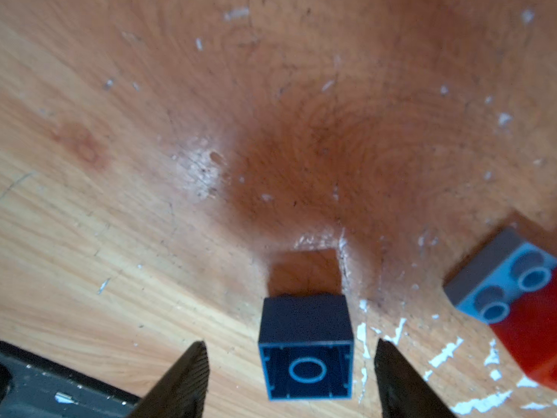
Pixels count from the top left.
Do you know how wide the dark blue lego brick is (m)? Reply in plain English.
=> 0.032 meters or so.
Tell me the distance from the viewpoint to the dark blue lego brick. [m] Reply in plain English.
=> I'd say 0.086 meters.
